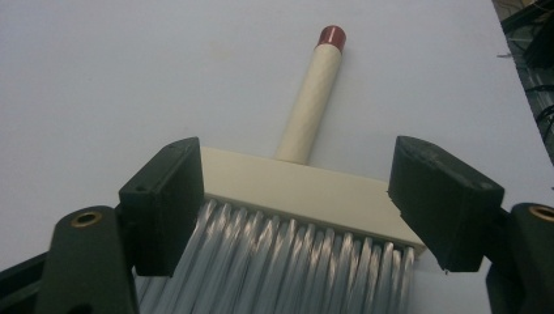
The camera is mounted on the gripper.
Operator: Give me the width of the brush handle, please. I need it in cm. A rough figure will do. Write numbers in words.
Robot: Two centimetres.
